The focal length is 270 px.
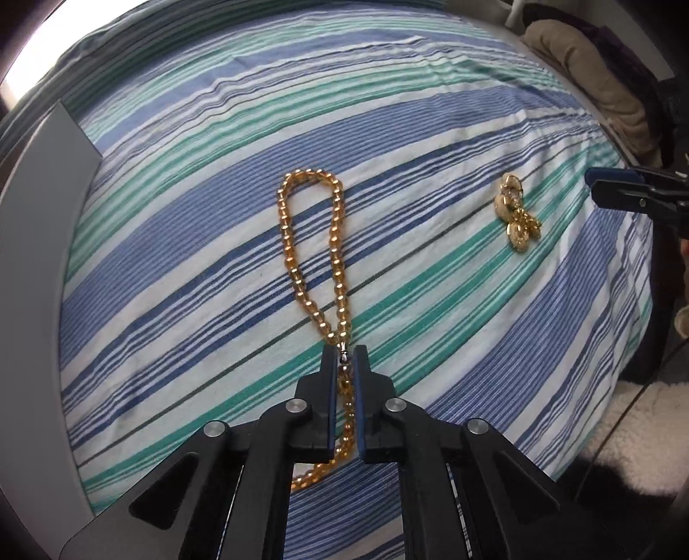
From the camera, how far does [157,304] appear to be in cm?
13.5

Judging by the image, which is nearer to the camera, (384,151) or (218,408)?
(218,408)

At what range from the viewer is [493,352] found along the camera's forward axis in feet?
0.452

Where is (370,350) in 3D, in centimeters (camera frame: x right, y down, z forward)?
(1.5, 3.4, 13.6)

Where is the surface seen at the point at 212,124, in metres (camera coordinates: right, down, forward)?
(-0.114, -0.139, 0.182)

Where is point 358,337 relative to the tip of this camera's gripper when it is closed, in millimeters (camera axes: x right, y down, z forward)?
(8, -7, 7)

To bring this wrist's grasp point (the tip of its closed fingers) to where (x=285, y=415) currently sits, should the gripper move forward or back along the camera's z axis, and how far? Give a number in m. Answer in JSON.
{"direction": "back", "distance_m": 0.058}

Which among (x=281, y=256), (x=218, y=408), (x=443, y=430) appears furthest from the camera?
(x=281, y=256)

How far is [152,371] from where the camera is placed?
12.2cm

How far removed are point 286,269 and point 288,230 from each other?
2.3cm

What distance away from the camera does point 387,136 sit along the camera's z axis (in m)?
0.183

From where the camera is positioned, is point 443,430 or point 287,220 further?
point 287,220

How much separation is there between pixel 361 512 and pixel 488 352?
0.389 ft

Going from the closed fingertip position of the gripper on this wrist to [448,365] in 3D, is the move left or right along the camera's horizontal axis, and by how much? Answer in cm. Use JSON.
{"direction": "right", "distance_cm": 5.9}

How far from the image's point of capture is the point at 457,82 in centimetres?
22.5

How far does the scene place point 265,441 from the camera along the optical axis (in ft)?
0.201

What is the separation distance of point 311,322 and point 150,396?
0.364ft

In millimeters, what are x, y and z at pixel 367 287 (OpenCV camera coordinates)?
(13, 1, 146)

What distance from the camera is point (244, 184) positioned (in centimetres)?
16.3

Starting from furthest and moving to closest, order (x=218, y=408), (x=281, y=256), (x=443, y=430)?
(x=281, y=256), (x=218, y=408), (x=443, y=430)

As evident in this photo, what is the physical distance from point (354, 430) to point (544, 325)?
0.144 meters

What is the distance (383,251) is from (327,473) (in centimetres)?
12.8

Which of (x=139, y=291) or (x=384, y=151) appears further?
(x=384, y=151)

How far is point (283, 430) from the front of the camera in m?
0.066

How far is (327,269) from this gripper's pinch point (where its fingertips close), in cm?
4.7

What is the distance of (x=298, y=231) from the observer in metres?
0.154

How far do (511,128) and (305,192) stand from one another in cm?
23.5
